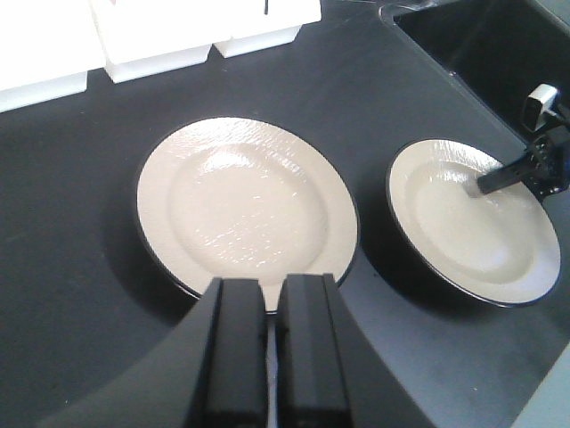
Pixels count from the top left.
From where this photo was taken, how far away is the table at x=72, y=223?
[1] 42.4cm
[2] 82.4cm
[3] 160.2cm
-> [1]
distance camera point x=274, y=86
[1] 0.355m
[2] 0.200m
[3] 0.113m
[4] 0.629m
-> [4]
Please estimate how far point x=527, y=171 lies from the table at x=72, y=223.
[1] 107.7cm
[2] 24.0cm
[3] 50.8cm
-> [3]
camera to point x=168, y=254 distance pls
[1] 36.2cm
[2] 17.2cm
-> [1]
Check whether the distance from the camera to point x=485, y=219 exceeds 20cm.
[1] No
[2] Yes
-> [2]
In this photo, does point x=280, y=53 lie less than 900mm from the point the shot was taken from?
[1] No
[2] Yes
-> [2]
